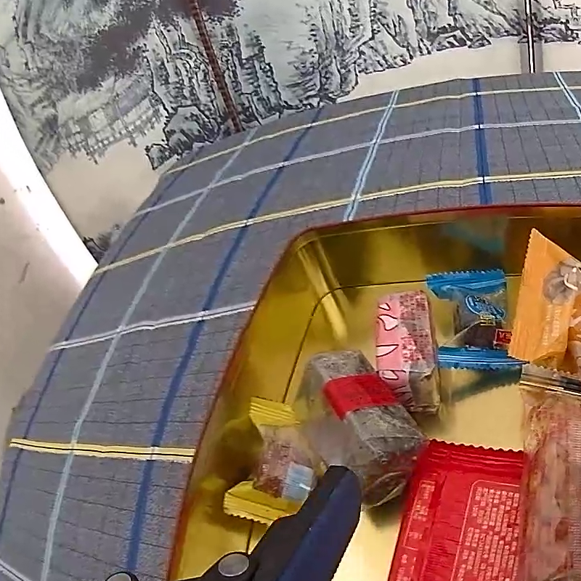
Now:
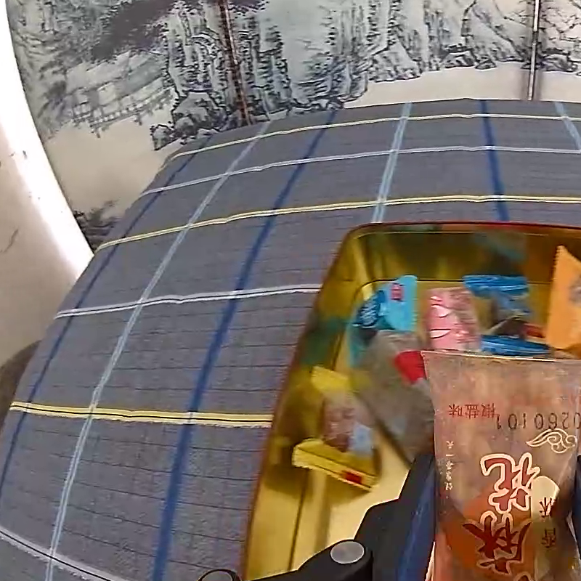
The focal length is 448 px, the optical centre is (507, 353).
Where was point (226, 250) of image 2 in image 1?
[200, 268]
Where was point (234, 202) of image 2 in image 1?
[214, 216]
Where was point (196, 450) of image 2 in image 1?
[156, 488]
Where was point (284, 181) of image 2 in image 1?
[262, 188]
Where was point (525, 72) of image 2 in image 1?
[523, 46]
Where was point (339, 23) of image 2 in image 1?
[319, 19]
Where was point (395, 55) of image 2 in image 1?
[382, 44]
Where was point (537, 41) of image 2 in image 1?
[530, 12]
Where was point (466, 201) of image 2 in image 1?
[447, 187]
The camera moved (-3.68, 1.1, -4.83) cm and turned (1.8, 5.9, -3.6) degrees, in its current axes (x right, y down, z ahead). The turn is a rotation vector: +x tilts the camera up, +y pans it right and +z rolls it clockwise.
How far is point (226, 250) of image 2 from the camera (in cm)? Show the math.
In image 1: (200, 268)
Lens distortion: too large to triangulate
Depth ≈ 32.5 cm
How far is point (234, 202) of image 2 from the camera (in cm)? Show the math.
In image 1: (214, 216)
Lens distortion: too large to triangulate
Depth ≈ 37.6 cm
